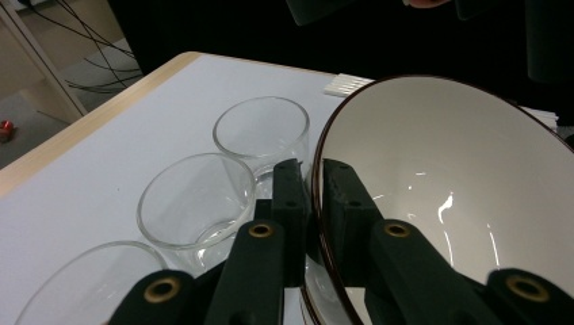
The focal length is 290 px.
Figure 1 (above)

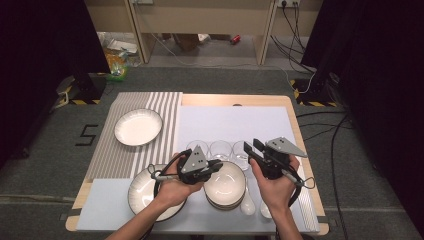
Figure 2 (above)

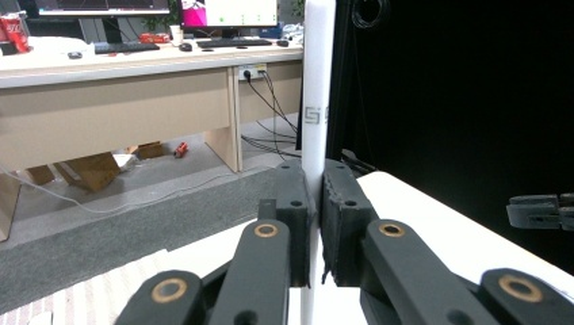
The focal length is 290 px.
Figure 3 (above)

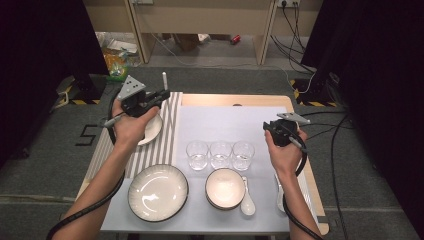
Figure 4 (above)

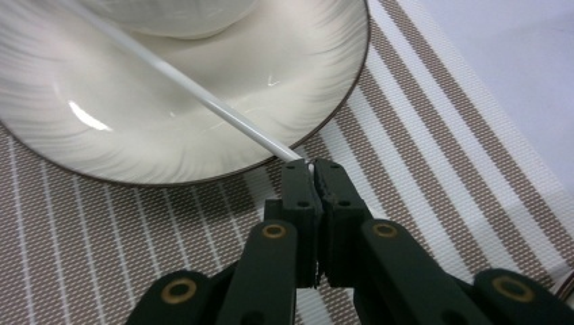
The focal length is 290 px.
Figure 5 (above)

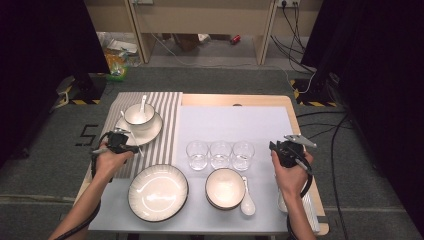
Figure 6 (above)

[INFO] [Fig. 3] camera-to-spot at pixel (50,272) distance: 1182 mm.
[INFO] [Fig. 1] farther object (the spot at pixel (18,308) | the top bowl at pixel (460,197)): The spot at pixel (18,308).
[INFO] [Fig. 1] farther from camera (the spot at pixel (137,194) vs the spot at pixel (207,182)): The spot at pixel (137,194).
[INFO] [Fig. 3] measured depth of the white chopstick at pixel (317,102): 86 mm.
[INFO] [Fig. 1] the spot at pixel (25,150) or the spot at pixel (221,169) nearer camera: The spot at pixel (221,169).
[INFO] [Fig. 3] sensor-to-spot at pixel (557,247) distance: 960 mm.
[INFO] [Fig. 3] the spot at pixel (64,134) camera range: 1290 mm.
